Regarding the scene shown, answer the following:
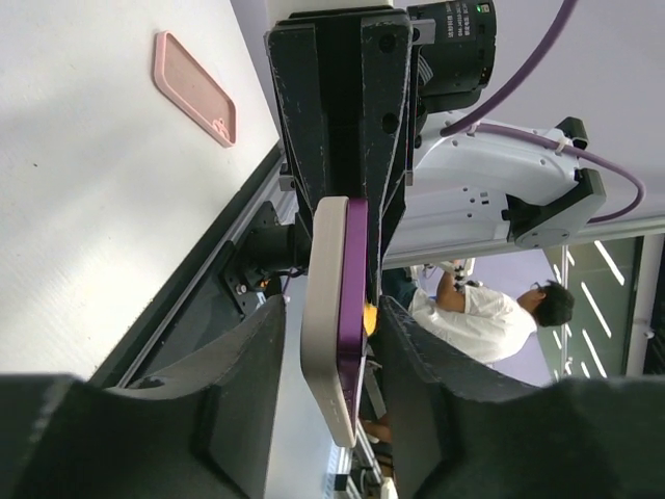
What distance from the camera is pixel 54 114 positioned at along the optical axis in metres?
0.31

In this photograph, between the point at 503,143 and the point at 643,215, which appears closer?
the point at 503,143

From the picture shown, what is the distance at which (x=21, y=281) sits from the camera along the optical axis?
270mm

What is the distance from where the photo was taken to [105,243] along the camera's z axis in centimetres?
34.0

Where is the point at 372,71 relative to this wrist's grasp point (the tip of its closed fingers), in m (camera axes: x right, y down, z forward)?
(0.018, -0.096, 0.025)

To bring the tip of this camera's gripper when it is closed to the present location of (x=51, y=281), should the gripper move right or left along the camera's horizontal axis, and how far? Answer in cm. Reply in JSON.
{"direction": "left", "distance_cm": 20.2}

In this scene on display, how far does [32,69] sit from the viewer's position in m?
0.30

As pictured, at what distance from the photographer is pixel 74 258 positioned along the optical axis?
0.31 meters

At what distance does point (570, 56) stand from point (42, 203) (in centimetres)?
71.3

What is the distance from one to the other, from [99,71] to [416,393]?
1.329 feet

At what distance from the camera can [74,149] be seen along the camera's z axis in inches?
12.69

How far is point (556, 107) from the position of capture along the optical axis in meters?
0.67

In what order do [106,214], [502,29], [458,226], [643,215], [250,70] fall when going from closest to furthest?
[106,214] < [458,226] < [502,29] < [250,70] < [643,215]

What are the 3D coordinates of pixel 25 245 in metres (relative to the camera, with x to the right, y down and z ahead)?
(-0.211, -0.007, 0.276)

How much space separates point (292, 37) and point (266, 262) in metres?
0.41

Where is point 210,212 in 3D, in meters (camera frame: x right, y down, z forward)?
(-0.151, -0.053, 0.496)

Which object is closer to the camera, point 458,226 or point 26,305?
point 26,305

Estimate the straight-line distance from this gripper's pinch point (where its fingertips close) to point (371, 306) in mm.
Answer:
41

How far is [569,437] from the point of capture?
0.110 ft

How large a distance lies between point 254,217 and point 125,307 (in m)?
0.26

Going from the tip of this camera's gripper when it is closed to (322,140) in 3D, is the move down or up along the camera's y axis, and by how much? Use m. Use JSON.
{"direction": "up", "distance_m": 0.069}

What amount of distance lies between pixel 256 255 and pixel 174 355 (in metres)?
0.20

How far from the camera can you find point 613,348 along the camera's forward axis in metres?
3.84

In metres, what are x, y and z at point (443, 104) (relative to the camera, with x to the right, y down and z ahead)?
(0.076, -0.106, 0.284)

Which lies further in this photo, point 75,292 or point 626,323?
point 626,323

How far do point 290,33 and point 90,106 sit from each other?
0.26 meters

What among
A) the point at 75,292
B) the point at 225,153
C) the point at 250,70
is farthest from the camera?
the point at 250,70
